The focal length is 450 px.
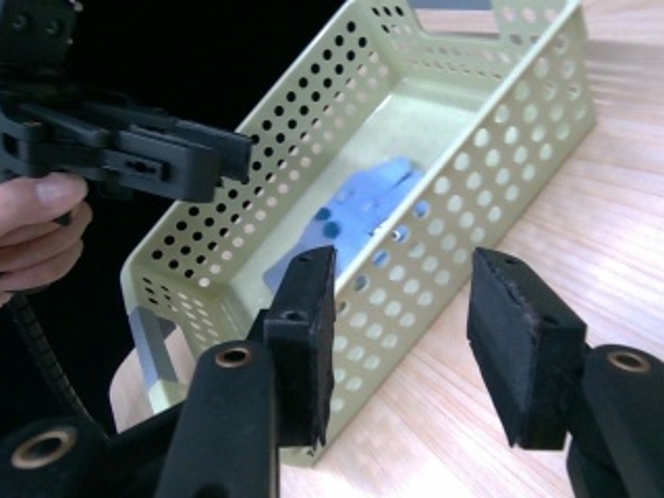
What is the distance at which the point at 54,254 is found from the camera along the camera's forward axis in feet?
0.806

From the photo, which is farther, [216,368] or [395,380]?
[395,380]

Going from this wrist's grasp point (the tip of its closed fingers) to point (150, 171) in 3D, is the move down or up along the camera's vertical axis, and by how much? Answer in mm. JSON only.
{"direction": "up", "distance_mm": 39}

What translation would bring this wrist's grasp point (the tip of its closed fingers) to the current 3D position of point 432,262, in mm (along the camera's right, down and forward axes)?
(37, 1, 121)

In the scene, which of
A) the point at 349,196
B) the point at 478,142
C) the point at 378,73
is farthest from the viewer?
the point at 378,73

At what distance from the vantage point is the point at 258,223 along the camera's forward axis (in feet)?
1.294

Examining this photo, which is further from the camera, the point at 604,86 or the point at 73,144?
the point at 604,86

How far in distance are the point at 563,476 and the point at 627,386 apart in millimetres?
154

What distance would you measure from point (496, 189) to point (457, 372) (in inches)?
3.87

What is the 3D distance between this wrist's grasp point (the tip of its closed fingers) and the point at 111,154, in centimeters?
13.7

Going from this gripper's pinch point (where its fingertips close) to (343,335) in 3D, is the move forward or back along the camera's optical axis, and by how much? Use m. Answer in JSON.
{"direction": "forward", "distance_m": 0.108}

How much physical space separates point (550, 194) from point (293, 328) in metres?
0.229

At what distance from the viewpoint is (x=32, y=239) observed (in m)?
0.237

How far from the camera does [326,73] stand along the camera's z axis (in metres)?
0.367

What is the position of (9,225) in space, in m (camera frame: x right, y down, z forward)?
(-0.142, -0.011, 0.207)

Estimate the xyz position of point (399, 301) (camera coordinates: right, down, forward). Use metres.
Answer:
(0.035, 0.027, 0.231)

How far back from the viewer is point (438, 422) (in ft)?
0.741

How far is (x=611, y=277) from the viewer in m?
0.209

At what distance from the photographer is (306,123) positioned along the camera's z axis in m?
0.375

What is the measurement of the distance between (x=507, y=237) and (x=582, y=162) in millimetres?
60

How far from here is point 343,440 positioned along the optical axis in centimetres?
25.5

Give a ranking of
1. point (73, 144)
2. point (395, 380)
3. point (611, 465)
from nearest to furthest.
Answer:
point (611, 465), point (73, 144), point (395, 380)

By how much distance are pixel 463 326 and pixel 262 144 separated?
0.712ft

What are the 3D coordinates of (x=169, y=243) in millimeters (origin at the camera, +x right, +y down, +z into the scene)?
(-129, -4, 366)

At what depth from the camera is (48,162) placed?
18.2 centimetres

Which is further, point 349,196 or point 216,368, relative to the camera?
point 349,196

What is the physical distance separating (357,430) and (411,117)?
0.246m
